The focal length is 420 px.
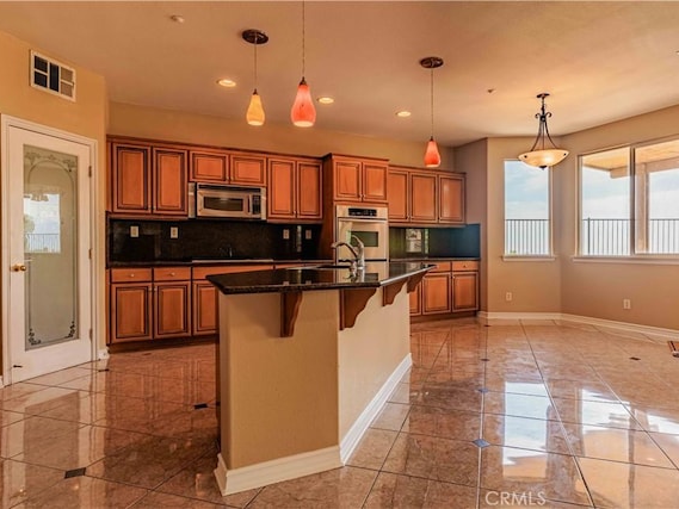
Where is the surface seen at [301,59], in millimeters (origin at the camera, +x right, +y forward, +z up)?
(-319, 3588, 1649)

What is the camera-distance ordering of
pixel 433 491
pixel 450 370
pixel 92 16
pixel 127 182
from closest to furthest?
pixel 433 491 → pixel 92 16 → pixel 450 370 → pixel 127 182

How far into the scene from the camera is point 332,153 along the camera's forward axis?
18.4ft

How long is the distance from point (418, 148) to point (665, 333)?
157 inches

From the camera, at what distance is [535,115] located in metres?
5.02

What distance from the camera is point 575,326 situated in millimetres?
5497

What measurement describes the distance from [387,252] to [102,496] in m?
4.35

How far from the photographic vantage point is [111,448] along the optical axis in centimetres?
225

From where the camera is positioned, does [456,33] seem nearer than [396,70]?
Yes

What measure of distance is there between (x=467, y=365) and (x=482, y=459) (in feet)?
5.70

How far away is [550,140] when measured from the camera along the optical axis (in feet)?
18.2

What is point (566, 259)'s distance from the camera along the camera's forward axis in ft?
19.2

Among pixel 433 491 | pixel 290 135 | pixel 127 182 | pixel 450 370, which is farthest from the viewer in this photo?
pixel 290 135

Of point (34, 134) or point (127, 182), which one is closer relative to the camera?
point (34, 134)

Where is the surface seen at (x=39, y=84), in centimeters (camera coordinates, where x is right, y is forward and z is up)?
(-244, 354, 139)

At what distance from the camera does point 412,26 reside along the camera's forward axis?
3.06m

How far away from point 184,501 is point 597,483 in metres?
1.78

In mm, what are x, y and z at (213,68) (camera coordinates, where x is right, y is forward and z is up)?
(-1125, 3828, 1661)

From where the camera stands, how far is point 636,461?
79.1 inches

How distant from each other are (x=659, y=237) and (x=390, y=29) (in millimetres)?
4086

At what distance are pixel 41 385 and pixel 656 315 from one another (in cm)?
618

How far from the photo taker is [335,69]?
3.80 meters

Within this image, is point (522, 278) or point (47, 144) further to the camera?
point (522, 278)
